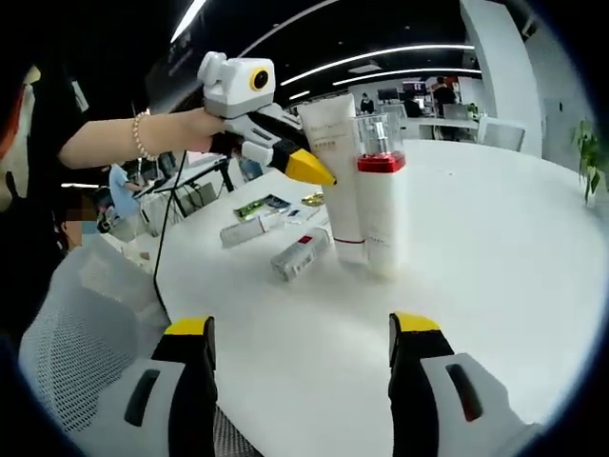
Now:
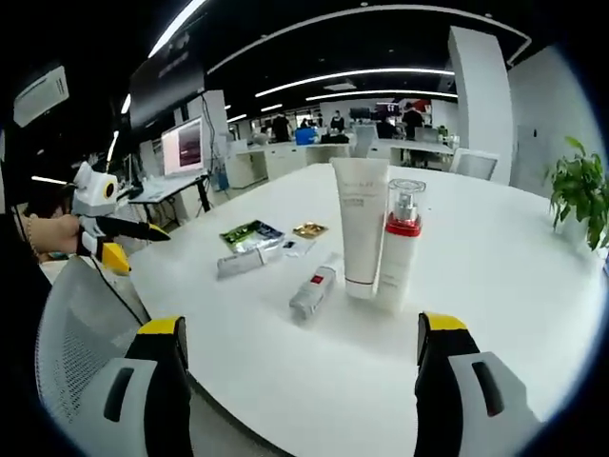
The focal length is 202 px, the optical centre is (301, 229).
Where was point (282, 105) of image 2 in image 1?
[309, 91]
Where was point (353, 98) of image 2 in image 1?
[380, 80]
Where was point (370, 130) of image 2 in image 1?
[399, 110]
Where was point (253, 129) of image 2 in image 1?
hidden
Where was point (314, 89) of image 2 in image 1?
[339, 73]
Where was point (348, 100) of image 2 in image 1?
[375, 82]
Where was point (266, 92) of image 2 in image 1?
[292, 80]
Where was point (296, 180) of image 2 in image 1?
hidden
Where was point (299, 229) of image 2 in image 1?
[307, 199]
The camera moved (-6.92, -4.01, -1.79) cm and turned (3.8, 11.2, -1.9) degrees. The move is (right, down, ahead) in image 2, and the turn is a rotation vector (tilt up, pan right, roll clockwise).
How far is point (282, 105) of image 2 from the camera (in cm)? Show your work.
Match in image 1: (309, 91)
Lens distortion: too large to triangulate
Depth by eye ≈ 524.9 cm
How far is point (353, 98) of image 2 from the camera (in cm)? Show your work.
Match in image 1: (380, 80)
Lens distortion: too large to triangulate
Depth by eye ≈ 504.1 cm
